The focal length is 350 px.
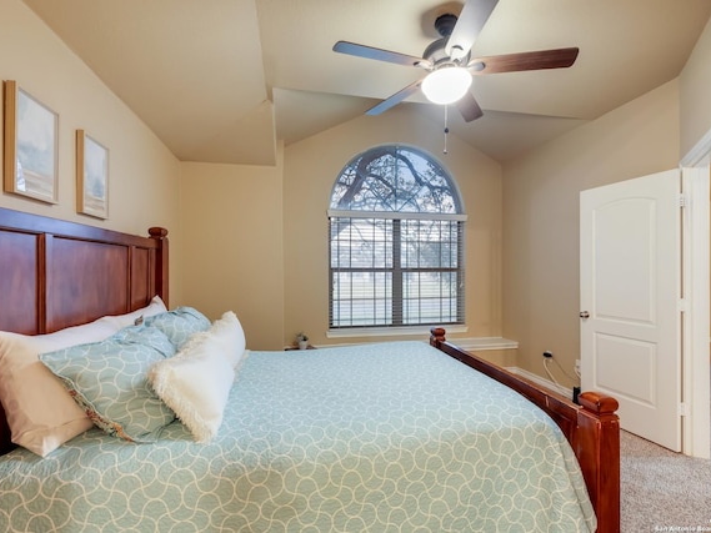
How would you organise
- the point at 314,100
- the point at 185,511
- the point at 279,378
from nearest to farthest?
the point at 185,511 → the point at 279,378 → the point at 314,100

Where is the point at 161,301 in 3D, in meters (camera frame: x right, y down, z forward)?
(-1.28, 0.23, 2.34)

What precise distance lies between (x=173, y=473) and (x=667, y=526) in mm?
2226

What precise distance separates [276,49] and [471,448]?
2395 mm

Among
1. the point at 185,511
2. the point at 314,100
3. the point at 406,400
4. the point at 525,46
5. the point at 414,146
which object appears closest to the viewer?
the point at 185,511

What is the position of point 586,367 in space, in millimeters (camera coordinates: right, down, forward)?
(1930, 844, 2869)

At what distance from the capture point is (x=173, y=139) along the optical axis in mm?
2784

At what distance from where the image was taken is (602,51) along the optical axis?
88.5 inches

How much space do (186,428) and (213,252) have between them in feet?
7.66

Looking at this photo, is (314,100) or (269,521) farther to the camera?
(314,100)

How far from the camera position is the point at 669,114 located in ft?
8.00

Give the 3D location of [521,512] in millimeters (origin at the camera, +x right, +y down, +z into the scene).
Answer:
(579, 856, 1200)

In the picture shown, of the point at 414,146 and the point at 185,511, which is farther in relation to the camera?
the point at 414,146

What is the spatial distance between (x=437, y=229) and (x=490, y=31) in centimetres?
234

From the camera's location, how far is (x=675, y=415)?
7.48 feet

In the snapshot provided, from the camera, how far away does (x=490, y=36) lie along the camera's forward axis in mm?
2120

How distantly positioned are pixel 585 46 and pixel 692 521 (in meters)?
2.72

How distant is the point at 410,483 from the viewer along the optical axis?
3.78ft

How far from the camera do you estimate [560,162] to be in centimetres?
335

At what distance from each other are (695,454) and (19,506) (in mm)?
3441

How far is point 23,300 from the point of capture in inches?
50.0

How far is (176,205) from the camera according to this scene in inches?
125

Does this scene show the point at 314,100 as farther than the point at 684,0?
Yes
